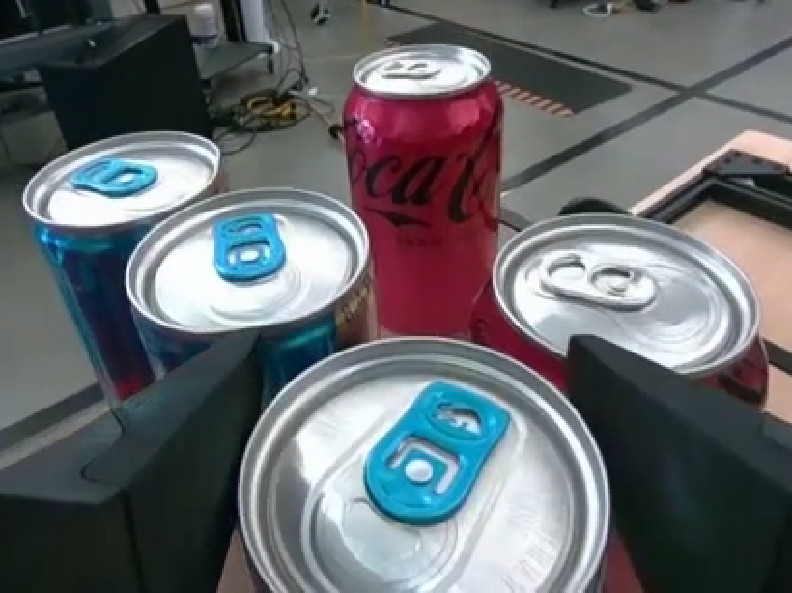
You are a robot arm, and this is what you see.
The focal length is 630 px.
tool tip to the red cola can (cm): 13.8
